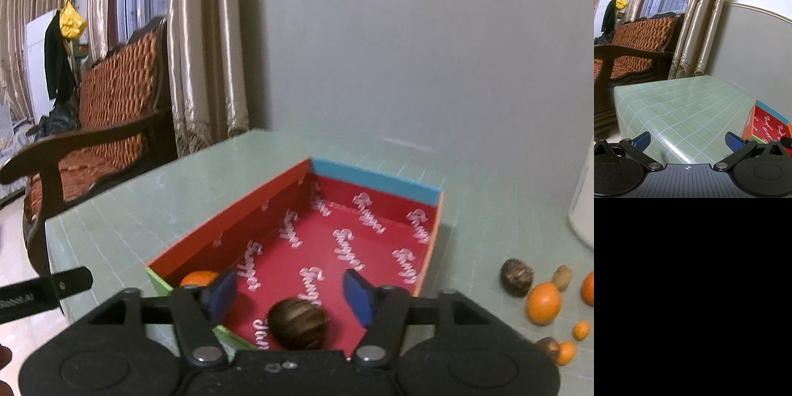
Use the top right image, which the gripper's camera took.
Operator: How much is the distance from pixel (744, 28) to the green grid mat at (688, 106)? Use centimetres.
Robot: 58.1 cm
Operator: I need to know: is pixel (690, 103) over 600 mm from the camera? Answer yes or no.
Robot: no
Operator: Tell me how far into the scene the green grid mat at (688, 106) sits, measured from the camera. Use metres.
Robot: 0.282 m
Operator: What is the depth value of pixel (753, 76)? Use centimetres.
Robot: 55.3 cm
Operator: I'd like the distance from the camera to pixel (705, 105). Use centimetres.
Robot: 31.4 cm
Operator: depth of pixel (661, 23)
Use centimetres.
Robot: 69.9 cm
